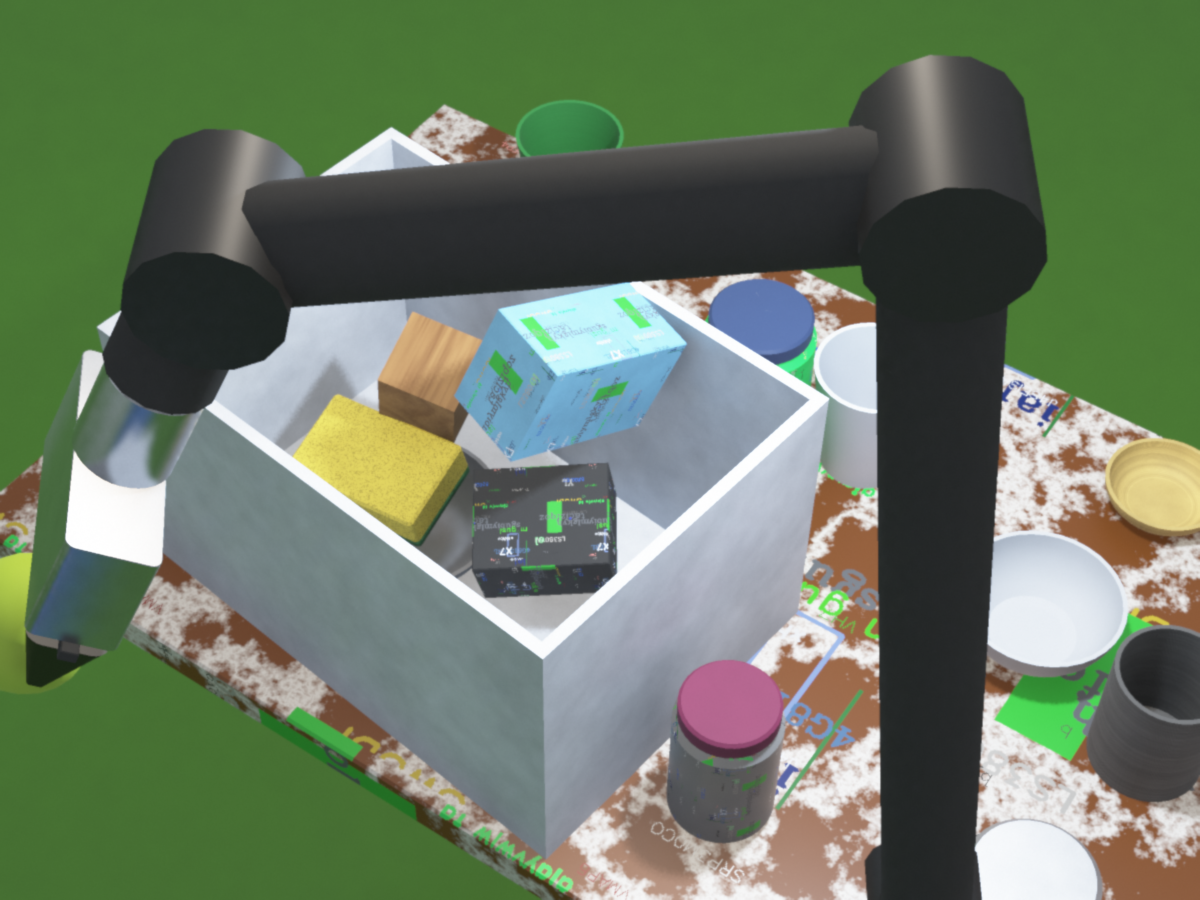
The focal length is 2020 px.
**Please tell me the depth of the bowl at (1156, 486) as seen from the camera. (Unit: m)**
Seen from the camera, the bowl at (1156, 486) lies at a depth of 1.48 metres.

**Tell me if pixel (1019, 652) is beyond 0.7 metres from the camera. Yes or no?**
yes

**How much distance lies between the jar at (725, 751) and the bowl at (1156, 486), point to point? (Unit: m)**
A string stretched from the jar at (725, 751) to the bowl at (1156, 486) would measure 0.46 metres.

